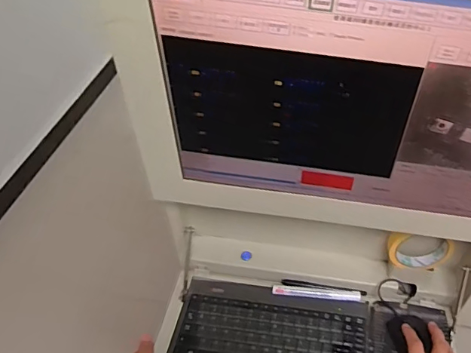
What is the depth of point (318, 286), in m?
0.734
